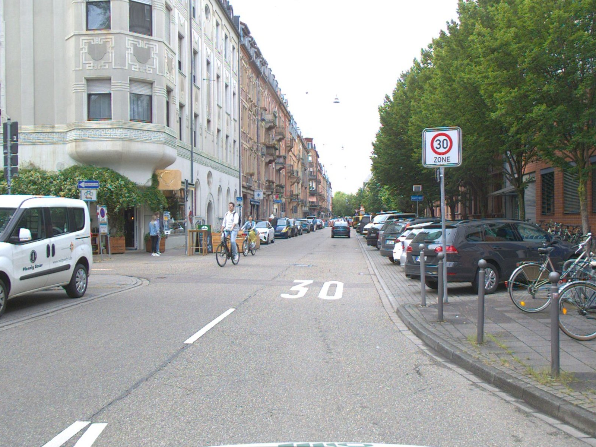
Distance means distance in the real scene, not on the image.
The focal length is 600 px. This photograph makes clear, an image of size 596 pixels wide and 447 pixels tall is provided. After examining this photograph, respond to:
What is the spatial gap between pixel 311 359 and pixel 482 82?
1568cm

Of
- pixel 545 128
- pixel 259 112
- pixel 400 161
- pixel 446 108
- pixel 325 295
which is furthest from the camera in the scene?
pixel 259 112

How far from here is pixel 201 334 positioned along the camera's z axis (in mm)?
8155

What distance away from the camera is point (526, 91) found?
2000cm

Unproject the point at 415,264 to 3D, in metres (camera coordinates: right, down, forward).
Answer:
(2.50, 0.83, 12.78)

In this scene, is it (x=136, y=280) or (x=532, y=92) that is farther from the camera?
(x=532, y=92)

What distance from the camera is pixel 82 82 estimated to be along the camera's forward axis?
83.9ft

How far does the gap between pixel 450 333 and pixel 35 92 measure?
24136 millimetres

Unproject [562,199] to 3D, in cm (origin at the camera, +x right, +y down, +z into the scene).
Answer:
(1379, -118, 3144)

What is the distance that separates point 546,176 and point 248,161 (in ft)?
86.6

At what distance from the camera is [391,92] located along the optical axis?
4486 centimetres

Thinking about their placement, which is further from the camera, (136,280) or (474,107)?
(474,107)

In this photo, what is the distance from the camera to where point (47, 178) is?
2568 centimetres

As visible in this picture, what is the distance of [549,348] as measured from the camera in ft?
21.5

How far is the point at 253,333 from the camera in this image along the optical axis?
825 cm

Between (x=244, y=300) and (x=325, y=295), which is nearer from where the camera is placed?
(x=244, y=300)

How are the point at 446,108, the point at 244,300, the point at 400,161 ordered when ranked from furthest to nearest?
the point at 400,161 → the point at 446,108 → the point at 244,300

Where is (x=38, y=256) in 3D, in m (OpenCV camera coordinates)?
(-4.30, 0.52, 9.95)

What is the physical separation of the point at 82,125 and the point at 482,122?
1853 cm

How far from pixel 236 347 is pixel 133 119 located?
21.0m

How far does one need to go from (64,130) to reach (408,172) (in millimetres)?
31849

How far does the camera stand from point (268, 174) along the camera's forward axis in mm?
66913

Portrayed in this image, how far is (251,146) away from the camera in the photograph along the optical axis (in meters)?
55.6
